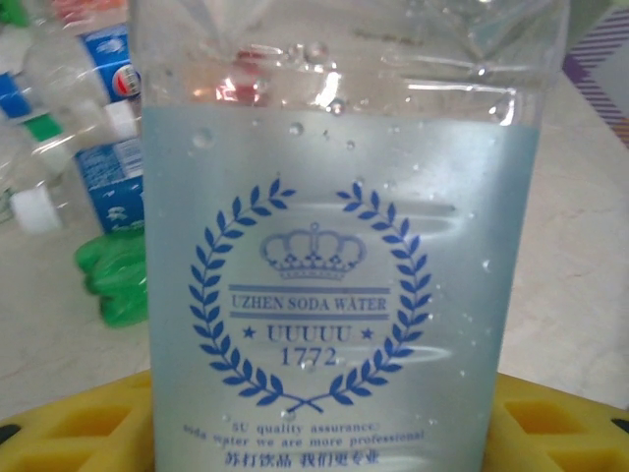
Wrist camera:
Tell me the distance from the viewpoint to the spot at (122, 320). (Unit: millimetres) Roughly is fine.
About 236mm.
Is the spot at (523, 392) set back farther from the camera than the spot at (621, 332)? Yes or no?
no
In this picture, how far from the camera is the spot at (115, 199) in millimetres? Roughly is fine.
Looks like 247mm.
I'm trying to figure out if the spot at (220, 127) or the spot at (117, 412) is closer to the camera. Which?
The spot at (220, 127) is closest.
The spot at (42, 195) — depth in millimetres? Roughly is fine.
It's roughly 244mm from the lens.
